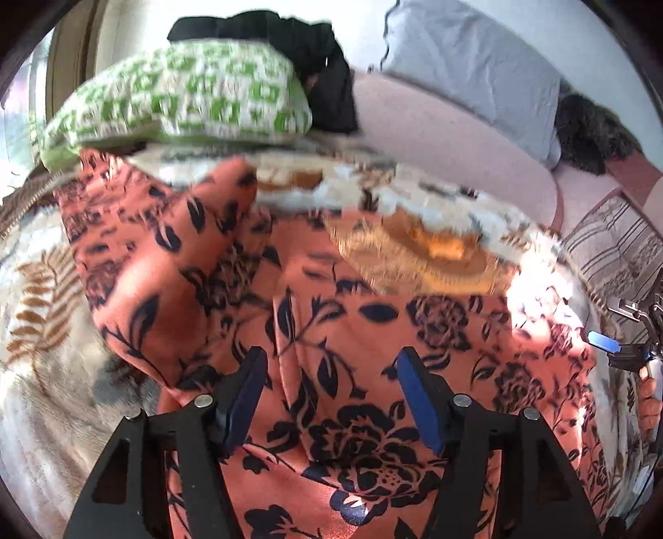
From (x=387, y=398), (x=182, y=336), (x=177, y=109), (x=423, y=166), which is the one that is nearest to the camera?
(x=182, y=336)

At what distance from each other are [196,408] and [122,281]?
0.317ft

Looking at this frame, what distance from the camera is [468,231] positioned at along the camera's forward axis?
36.1cm

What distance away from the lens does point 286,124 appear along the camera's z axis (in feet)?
0.993

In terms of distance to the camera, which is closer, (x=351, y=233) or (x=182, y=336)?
(x=182, y=336)

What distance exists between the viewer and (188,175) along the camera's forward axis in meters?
0.254

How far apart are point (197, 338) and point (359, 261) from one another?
158 millimetres

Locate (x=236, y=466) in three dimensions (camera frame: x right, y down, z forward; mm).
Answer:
(-49, 93, 100)

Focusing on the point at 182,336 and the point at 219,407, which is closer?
the point at 219,407

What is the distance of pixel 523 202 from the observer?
1.564 feet

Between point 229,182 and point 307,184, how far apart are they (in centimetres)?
15.5

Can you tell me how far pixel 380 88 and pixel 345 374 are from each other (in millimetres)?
523

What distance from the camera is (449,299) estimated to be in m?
0.223

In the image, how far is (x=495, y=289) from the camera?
27.2 cm

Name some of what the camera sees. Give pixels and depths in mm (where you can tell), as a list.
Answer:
- fluffy blanket (37,315)
- orange flowery dress (352,331): 174 mm
- black cloth (315,61)
- grey pillow (468,70)

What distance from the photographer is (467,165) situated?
1.467 feet

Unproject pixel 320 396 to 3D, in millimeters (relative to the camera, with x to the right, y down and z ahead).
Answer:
(-6, 64, 135)

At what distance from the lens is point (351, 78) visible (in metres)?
0.385
